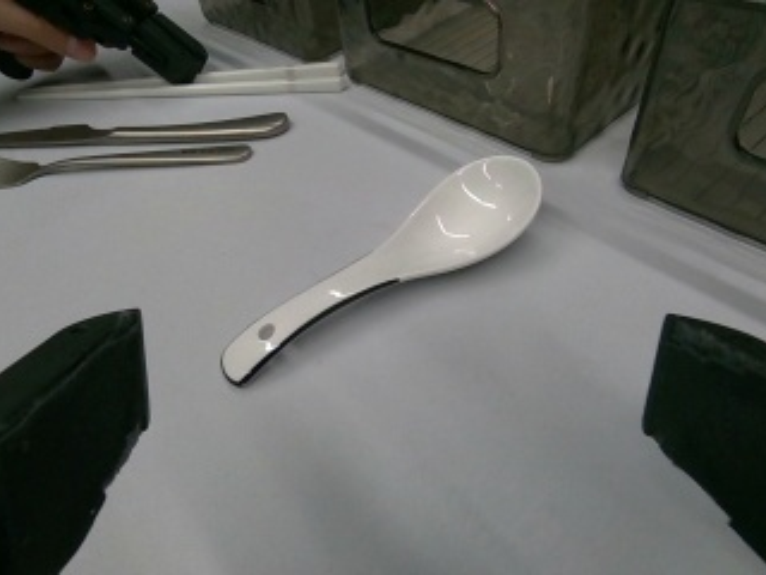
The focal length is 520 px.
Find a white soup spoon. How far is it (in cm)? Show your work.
Location: (398, 259)
Endpoints: (228, 377), (535, 173)
Size in the image = sqrt((535 - 228)**2 + (377 - 173)**2) = 369 px
True size ~ 13.2 cm
Depth = focal length * true size / size in the image = 520 * 13.2 / 369 = 18.6 cm
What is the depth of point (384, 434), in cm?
15.8
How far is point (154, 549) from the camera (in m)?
0.15
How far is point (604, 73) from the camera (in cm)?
21.2
